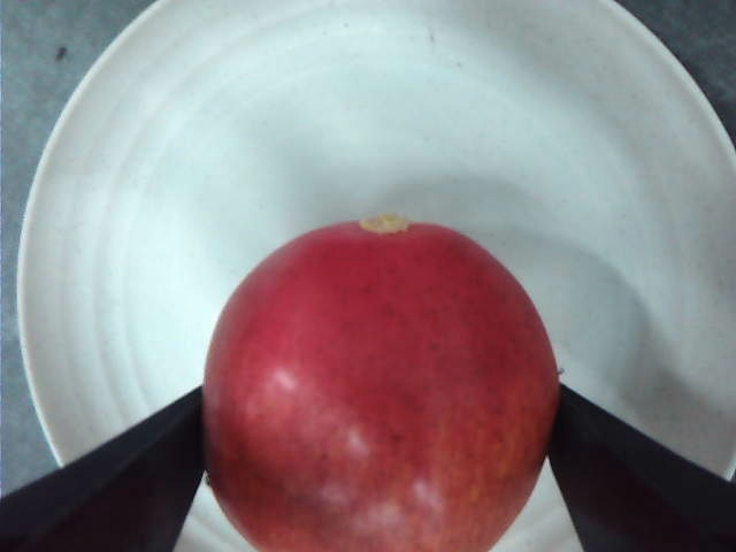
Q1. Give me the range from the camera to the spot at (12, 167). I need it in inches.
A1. Roughly 6.9 in from the viewpoint.

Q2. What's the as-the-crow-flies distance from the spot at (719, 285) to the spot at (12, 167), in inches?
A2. Around 8.6 in.

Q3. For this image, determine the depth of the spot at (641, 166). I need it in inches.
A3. Maybe 5.4 in.

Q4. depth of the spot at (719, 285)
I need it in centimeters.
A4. Close to 13.3 cm.

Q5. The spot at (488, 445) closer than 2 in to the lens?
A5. nope

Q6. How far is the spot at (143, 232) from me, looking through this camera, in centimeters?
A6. I'd say 16.6 cm.

